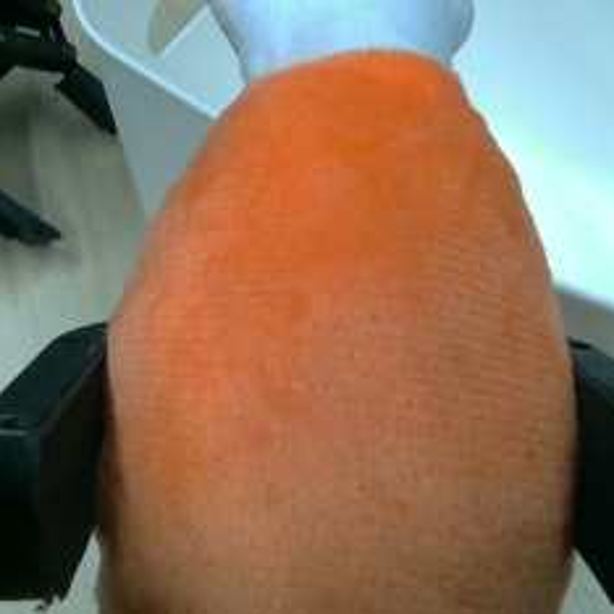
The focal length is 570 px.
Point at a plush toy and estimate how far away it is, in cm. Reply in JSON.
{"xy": [339, 455], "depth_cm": 6.6}
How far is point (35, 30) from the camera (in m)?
0.298
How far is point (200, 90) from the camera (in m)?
0.288
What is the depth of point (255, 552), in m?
0.066
